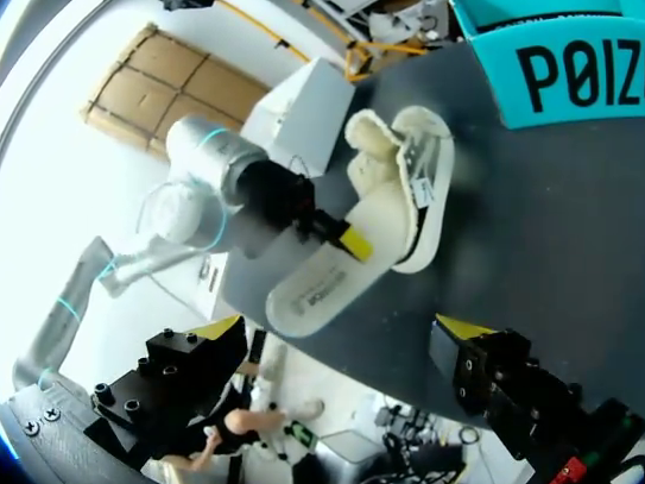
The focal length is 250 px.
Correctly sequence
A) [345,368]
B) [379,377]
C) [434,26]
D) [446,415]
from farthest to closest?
[434,26] > [345,368] > [379,377] > [446,415]

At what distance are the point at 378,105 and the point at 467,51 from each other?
24.2 centimetres

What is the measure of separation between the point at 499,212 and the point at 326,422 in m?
1.403

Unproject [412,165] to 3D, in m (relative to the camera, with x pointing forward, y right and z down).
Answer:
(0.271, 0.104, -0.088)

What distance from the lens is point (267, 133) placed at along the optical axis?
0.823 m

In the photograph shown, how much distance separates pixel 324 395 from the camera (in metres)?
1.227

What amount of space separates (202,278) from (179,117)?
3.336ft

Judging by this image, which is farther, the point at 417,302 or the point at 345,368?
the point at 345,368

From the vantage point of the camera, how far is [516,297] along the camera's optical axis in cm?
20.3

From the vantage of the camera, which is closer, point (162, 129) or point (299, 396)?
point (162, 129)

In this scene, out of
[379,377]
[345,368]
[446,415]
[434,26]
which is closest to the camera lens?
[446,415]

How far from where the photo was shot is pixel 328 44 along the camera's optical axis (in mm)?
1755

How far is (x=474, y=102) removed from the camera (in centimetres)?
30.5

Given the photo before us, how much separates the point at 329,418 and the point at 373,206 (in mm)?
1327

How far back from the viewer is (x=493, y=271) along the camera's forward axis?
0.762ft

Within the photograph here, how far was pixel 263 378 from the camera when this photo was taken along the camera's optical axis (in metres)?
1.610

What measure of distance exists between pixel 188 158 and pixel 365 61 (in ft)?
7.443

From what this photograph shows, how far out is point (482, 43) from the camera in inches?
6.13

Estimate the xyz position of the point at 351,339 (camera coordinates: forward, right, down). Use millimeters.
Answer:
(351, 40, 144)

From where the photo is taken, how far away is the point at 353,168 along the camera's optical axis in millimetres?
314

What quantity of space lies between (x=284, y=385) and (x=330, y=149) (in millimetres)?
1527

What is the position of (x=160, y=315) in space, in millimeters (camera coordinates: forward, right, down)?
(1328, -1042, 478)

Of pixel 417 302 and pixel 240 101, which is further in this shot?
pixel 240 101
